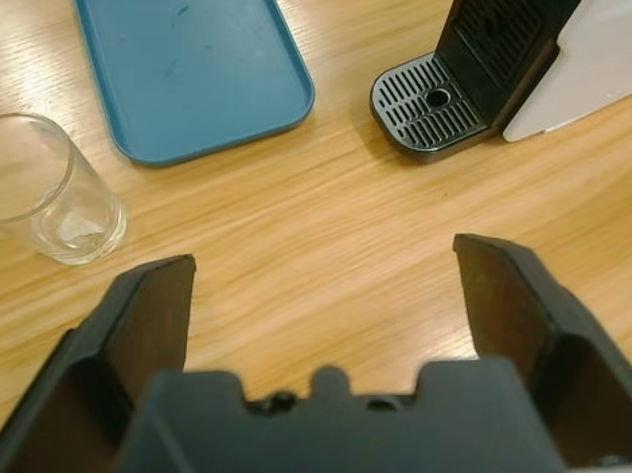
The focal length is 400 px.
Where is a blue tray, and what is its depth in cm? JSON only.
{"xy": [199, 71], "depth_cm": 34.9}
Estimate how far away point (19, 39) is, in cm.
35.0
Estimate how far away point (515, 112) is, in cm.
31.1
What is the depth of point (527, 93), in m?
0.289
